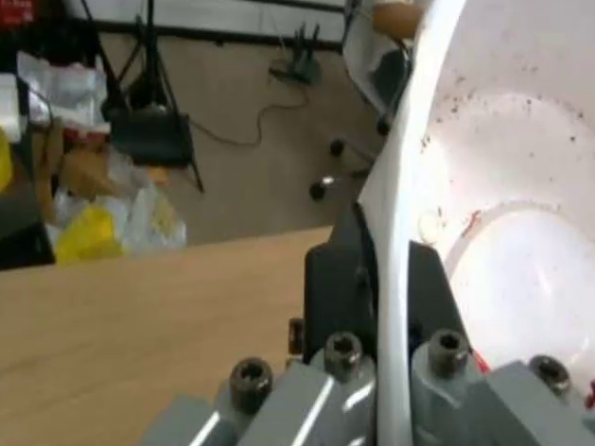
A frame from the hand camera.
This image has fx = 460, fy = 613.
[request] Could you check which is nearer to the camera, point 54,313 or point 274,6?
[reply] Point 54,313
[request] What's the depth of point 65,209 in this frame?
[reply] 65.1 inches
[request] Determine whether point 391,62 or point 469,239 is closer to the camera.
[reply] Point 469,239
[request] How far away from the viewer does point 36,345 sit?
[reply] 20.7 inches
[request] Depth reading at point 131,345?
[reply] 21.8 inches
